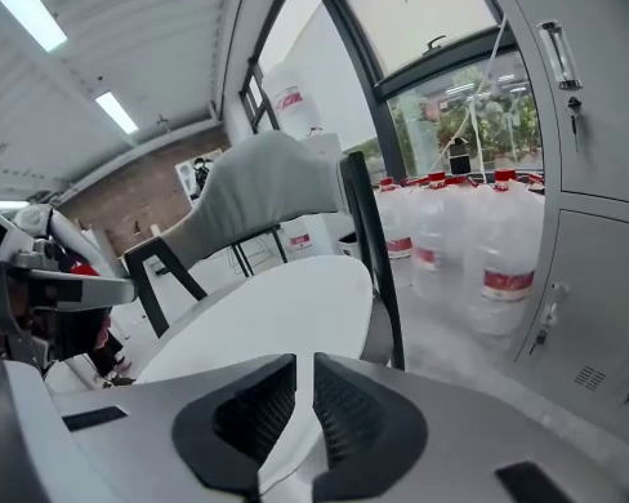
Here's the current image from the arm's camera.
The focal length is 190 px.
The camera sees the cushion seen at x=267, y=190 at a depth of 53.1 centimetres.
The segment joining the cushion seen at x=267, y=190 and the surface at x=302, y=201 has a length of 11.6 centimetres.
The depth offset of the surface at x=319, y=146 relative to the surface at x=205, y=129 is -238.9 centimetres.
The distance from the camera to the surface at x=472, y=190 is 48.3 centimetres.
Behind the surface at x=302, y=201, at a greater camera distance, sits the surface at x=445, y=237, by 13.9 centimetres.
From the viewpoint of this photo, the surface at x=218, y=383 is 6.4 centimetres away.
